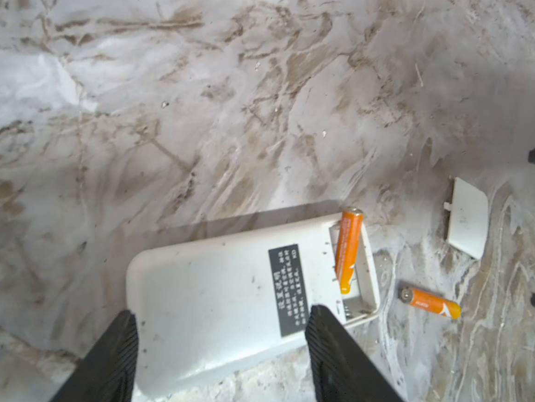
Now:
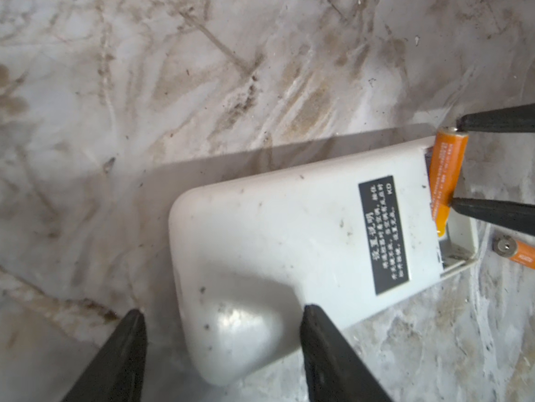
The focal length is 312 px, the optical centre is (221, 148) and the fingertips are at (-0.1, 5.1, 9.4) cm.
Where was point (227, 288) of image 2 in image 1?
[161, 323]
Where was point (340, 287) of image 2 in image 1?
[250, 329]
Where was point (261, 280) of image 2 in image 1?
[186, 319]
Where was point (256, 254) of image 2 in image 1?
[184, 300]
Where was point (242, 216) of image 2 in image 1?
[176, 272]
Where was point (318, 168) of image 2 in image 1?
[237, 238]
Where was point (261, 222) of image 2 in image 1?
[189, 277]
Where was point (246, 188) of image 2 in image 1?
[180, 251]
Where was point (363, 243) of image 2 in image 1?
[270, 295]
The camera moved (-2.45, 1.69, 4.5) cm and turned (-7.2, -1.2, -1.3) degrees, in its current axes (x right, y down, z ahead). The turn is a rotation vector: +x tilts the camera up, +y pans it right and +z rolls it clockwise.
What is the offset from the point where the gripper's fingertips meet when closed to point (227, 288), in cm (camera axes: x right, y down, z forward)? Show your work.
Same point in image 1: (161, 323)
Lens distortion: small
Corrected for the turn = (161, 323) rotated by (7.2, 1.2, 1.3) degrees = (168, 273)
Shift in x = 168 − 227 = -59 px
Pixels from centre = 168 − 221 = -53 px
Depth = (focal length × move right − pixels from centre × move ahead) / shift = (312 × (-2.45) − (-53) × 4.5) / (-59) = (-764.4 − (-238.5)) / (-59) = -525.9 / (-59) = 8.9 cm
Right of the camera ≈ 0.2 cm
Down from the camera ≈ 3.7 cm
From the fingertips = (right, down, depth) − fingertips = (0.2, 3.7, 8.9) − (-0.1, 5.1, 9.4) = (0.3, -1.4, -0.5) cm
Between the fingers? maybe
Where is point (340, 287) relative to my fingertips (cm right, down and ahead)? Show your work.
Same point in image 1: (250, 329)
Lens distortion: small
Corrected for the turn = (250, 329) rotated by (7.2, 1.2, 1.3) degrees = (251, 281)
Shift in x = 251 − 340 = -89 px
Pixels from centre = 251 − 221 = 30 px
Depth = (focal length × move right − pixels from centre × move ahead) / shift = (312 × (-2.45) − 30 × 4.5) / (-89) = (-764.4 − 135) / (-89) = -899.4 / (-89) = 10.1 cm
Right of the camera ≈ 3.9 cm
Down from the camera ≈ 4.2 cm
From the fingertips = (right, down, depth) − fingertips = (3.9, 4.2, 10.1) − (-0.1, 5.1, 9.4) = (4.0, -0.9, 0.7) cm
Between the fingers? maybe
